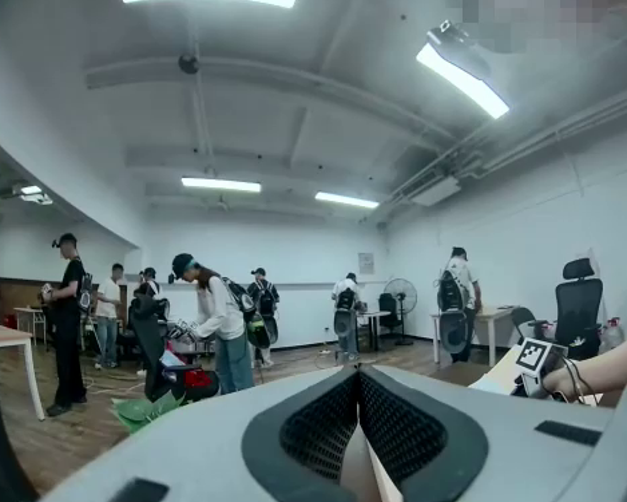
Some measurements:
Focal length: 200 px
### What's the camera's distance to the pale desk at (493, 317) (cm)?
The camera is 169.5 cm from the pale desk at (493, 317).

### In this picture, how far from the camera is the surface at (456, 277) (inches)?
Approximately 78.2 in.

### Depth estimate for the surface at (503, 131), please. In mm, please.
That's 1995 mm.

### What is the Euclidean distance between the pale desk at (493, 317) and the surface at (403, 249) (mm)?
They're about 3078 mm apart.

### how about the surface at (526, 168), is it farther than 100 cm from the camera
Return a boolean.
True

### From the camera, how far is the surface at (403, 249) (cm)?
I'd say 466.0 cm.

